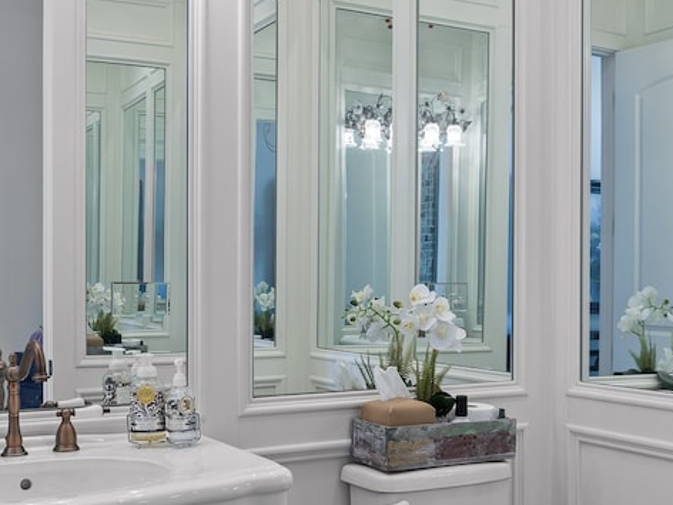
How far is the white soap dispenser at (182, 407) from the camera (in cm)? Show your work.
Edge pixels: (178, 359), (184, 446)
True size ≈ 17.4 cm
Apparent size = √((184 − 178)² + (446 − 359)²) = 87 px
Focal length ≈ 990 px
Distance from the camera = focal length × true size ÷ apparent size = 990 × 17.4 ÷ 87 = 198.0 cm
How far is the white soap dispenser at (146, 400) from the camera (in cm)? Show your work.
Edge pixels: (146, 354), (146, 446)
True size ≈ 18.5 cm
Apparent size = 446 − 354 = 92 px
Distance from the camera = focal length × true size ÷ apparent size = 990 × 18.5 ÷ 92 = 199.1 cm
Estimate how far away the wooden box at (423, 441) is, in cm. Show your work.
Edge pixels: (350, 443), (517, 444)
True size ≈ 38.1 cm
Apparent size = √((517 − 350)² + (444 − 443)²) = 167 px
Distance from the camera = focal length × true size ÷ apparent size = 990 × 38.1 ÷ 167 = 225.9 cm
